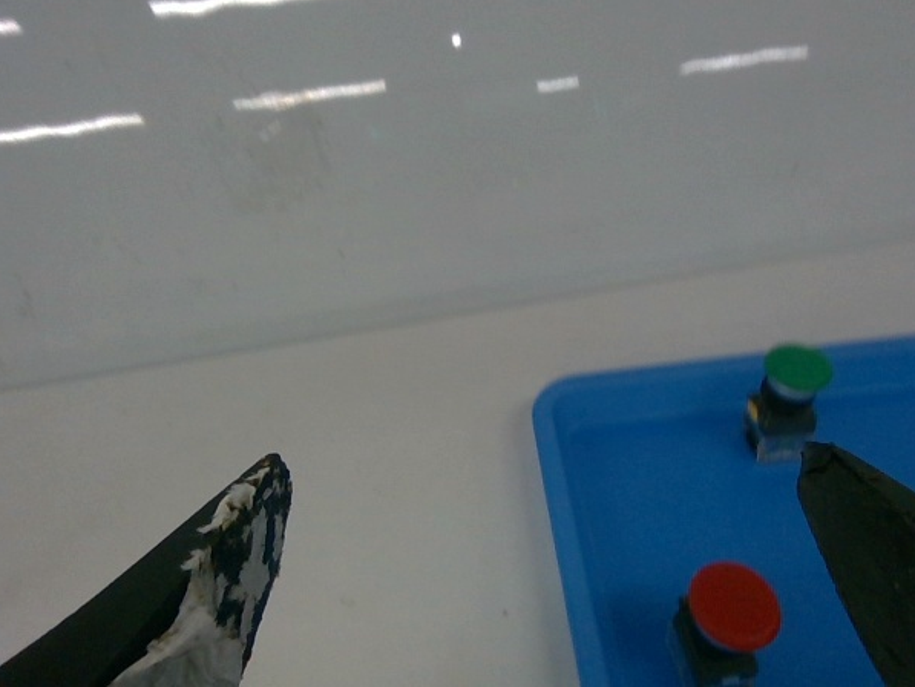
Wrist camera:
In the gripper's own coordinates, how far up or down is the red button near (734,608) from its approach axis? 6.3 in down
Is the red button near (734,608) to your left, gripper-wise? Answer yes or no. no
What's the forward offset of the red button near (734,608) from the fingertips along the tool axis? 3.5 in
